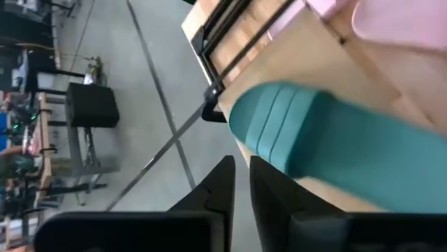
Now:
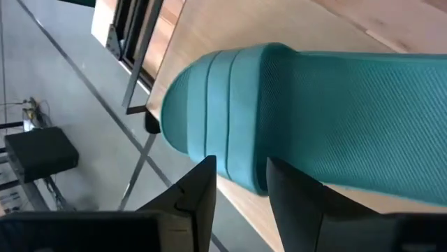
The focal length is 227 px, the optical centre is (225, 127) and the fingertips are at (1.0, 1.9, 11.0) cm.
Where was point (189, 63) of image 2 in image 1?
[263, 81]
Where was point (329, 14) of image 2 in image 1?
[368, 82]
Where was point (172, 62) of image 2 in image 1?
[249, 76]
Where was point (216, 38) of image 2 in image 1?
[288, 70]
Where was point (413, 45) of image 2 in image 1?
[436, 118]
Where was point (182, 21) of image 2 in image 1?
[265, 52]
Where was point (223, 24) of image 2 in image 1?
[295, 63]
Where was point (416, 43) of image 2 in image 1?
[438, 117]
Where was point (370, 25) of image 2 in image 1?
[407, 93]
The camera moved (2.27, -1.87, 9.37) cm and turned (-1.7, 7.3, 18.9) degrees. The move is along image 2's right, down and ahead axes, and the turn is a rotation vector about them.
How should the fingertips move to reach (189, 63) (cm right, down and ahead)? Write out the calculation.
Same point in image 1: (263, 81)
Lens distortion: small
Corrected for the turn = (263, 81) rotated by (1.7, -7.3, -18.9) degrees = (216, 69)
Parallax in x = 216 - 189 = 27 px
Pixels from centre = 216 - 225 = -9 px
Depth = (focal length · move right - pixels from centre · move ahead) / parallax = (227 · 2.27 - (-9) · 9.37) / 27 = (515.29 - (-84.33)) / 27 = 599.62 / 27 = 22.2 cm
Right of the camera = (x - centre x) · depth / focal length = (189 - 225) · 22.2 / 227 = -3.5 cm
Down from the camera = (y - centre y) · depth / focal length = (63 - 127) · 22.2 / 227 = -6.3 cm
From the fingertips = (right, down, depth) - fingertips = (-3.5, -6.3, 22.2) - (1.0, 1.9, 11.0) = (-4.5, -8.2, 11.2) cm
Would the fingertips close on that exact spot? no
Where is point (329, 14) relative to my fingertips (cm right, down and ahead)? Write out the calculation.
Same point in image 1: (368, 82)
Lens distortion: small
Corrected for the turn = (368, 82) rotated by (1.7, -7.3, -18.9) degrees = (310, 41)
Parallax in y = 41 - 14 = 27 px
Pixels from centre = 41 - 127 = -86 px
Depth = (focal length · move down - pixels from centre · move ahead) / parallax = (227 · (-1.87) - (-86) · 9.37) / 27 = (-424.49 - (-805.82)) / 27 = 381.33 / 27 = 14.1 cm
Right of the camera ≈ 6.6 cm
Down from the camera ≈ -7.1 cm
From the fingertips = (right, down, depth) - fingertips = (6.6, -7.1, 14.1) - (1.0, 1.9, 11.0) = (5.6, -9.0, 3.1) cm
Would the fingertips close on that exact spot? no
